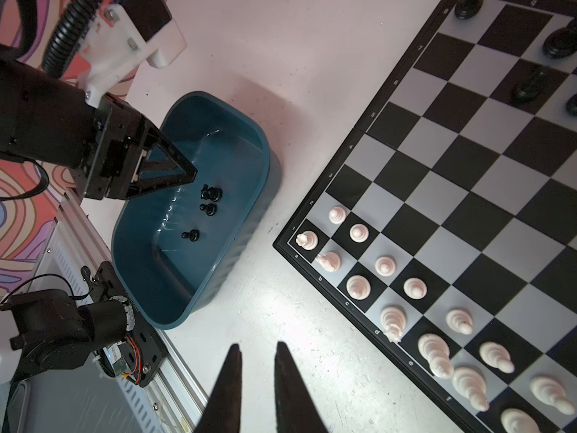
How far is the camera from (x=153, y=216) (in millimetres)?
336

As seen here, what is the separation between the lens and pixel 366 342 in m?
0.249

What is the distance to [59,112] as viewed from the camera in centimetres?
14.7

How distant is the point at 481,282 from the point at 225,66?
0.366 m

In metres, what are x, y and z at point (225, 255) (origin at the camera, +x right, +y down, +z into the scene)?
(-0.065, 0.037, 0.242)

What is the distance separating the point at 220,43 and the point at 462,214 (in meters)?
0.358

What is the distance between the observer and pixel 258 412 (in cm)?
28.1

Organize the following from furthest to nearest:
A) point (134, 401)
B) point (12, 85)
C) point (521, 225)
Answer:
point (134, 401)
point (521, 225)
point (12, 85)

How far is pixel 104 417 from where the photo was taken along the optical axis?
36.6 centimetres

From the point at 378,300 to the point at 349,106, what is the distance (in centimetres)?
18.6

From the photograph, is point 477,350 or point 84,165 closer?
point 84,165

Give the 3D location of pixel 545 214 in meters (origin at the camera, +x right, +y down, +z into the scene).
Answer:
(0.181, -0.002, 0.203)

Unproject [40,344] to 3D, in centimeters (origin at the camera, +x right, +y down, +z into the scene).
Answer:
(-27.7, 13.4, 23.7)

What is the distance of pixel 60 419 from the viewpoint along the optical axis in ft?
1.340

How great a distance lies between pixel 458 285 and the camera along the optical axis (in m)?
0.215

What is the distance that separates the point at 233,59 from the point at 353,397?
405 mm

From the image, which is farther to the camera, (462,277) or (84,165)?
(462,277)

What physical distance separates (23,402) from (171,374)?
1.442ft

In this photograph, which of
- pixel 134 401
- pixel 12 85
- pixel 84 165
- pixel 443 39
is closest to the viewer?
pixel 12 85

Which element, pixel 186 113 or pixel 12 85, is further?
pixel 186 113

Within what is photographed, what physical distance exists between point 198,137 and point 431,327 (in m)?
0.324

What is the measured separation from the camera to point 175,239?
34.3cm

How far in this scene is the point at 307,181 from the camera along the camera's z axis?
28.2 cm
